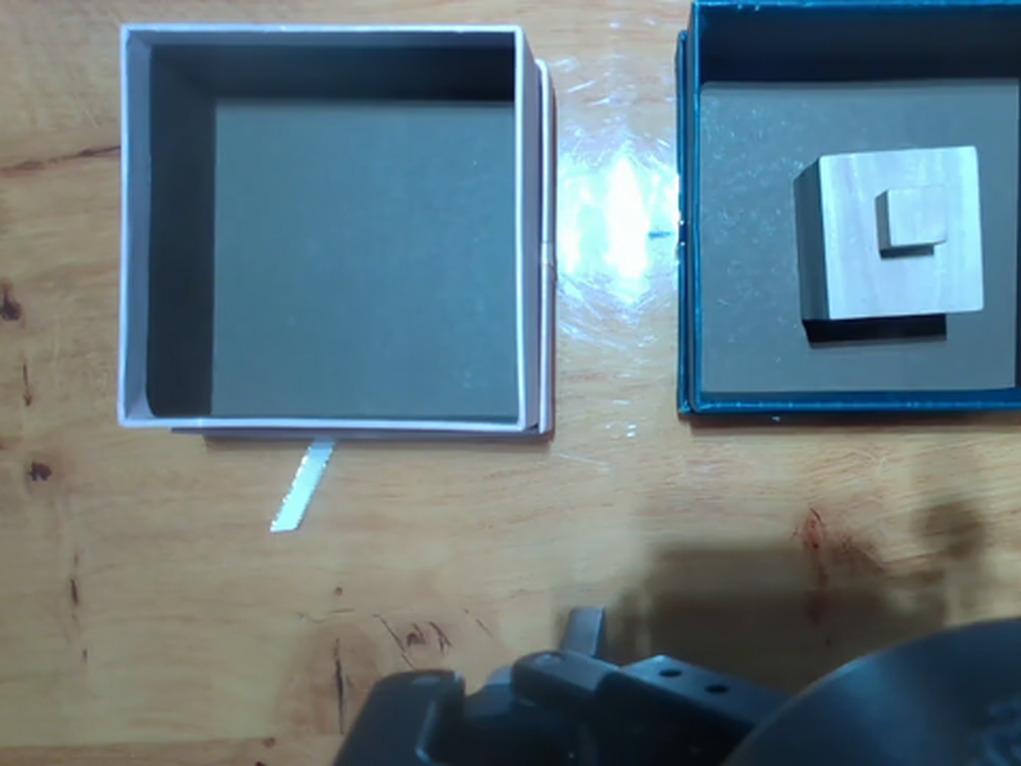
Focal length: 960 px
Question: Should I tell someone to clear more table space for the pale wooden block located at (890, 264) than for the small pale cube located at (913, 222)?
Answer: Yes

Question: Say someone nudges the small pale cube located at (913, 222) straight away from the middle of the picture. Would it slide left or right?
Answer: Right

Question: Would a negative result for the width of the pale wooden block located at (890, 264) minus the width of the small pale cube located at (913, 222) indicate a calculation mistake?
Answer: Yes

